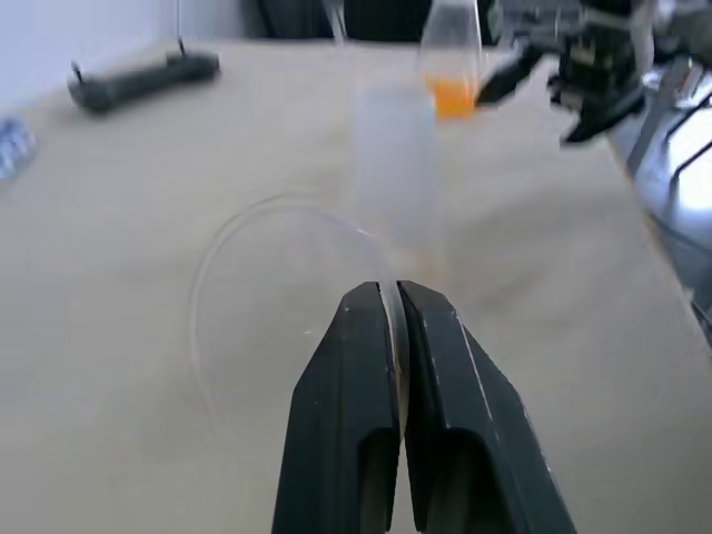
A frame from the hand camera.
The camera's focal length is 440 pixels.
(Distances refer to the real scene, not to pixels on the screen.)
**Question:** Tell me the distance between the spot at pixel column 28, row 160 and the spot at pixel column 545, row 333.
**Answer:** 55.4 centimeters

**Question:** What's the 3D distance the spot at pixel column 648, row 223 to the spot at pixel column 417, row 346?
**Answer:** 37.3 centimeters

**Question:** Does the spot at pixel column 545, row 333 or the spot at pixel column 43, row 169 sit farther from the camera?
**Answer:** the spot at pixel column 43, row 169

**Question:** Estimate how far from the lens the spot at pixel column 638, row 86 is.
**Answer:** 32.8 centimeters

**Question:** Ranking the spot at pixel column 28, row 160 and the spot at pixel column 652, row 56 by distance from the camera, which comes out farther?
**Answer:** the spot at pixel column 28, row 160

**Question:** Which one is more distant from the lens: the spot at pixel column 417, row 346 or the spot at pixel column 648, row 223?
**Answer:** the spot at pixel column 648, row 223

**Question:** How far from the spot at pixel column 43, row 169 is the spot at pixel column 652, row 56?
**Answer:** 57.7 centimeters

